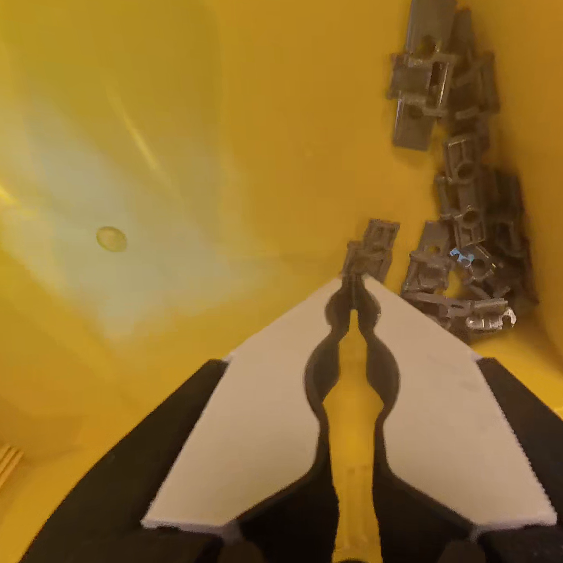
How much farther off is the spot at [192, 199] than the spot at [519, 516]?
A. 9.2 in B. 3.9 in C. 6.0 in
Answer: B
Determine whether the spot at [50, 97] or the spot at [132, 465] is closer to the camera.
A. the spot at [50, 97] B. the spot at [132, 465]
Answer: B
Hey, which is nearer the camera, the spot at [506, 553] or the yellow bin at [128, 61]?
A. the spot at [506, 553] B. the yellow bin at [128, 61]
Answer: A
